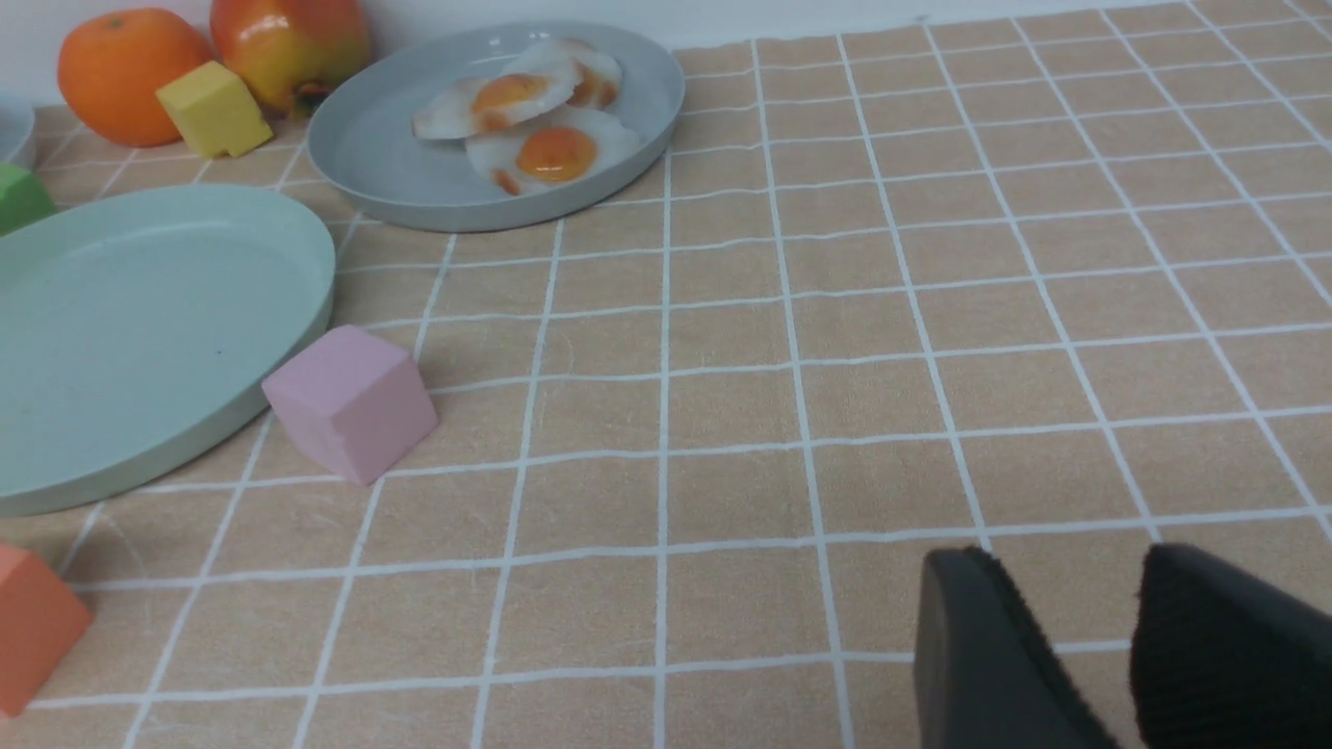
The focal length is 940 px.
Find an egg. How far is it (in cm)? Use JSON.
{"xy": [543, 154], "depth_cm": 44.6}
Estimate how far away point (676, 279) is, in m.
0.39
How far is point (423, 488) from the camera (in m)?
0.32
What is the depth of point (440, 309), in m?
0.38
